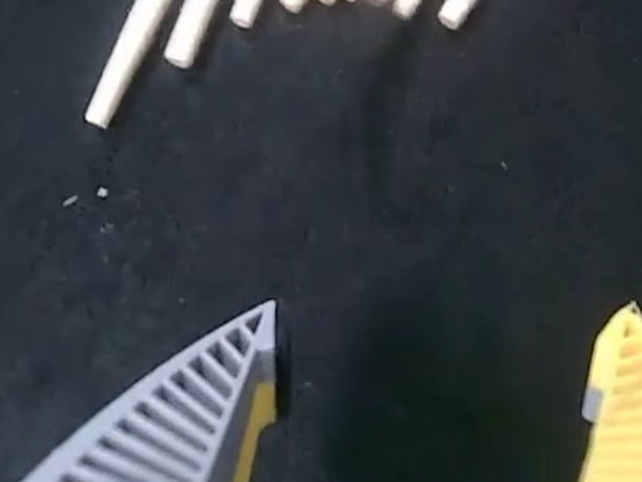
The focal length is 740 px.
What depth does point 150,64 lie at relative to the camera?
0.528 ft

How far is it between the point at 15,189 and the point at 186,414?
8.2 centimetres

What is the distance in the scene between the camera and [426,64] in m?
0.15

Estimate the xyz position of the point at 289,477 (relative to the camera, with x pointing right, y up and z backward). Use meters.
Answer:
(-0.006, -0.045, -0.144)

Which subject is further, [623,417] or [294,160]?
[294,160]

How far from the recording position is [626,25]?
150 millimetres

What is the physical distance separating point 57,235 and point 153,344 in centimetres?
3.2

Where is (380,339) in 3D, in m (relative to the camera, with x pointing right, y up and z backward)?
(0.012, -0.019, -0.146)

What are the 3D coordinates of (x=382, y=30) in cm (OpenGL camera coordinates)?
(1.3, 4.5, -15.6)

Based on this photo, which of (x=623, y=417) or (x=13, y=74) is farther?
(x=13, y=74)

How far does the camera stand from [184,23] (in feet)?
0.52

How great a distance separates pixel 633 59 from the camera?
0.15 meters

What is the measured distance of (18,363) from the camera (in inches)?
6.06

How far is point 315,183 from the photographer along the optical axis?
0.500 feet

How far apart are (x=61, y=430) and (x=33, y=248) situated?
38 millimetres

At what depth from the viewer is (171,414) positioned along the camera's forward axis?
10.1 cm

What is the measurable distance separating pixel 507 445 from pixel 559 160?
0.06 metres

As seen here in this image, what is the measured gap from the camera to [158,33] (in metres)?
0.16

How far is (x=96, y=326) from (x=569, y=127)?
104 mm

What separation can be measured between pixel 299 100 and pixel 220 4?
0.094 ft
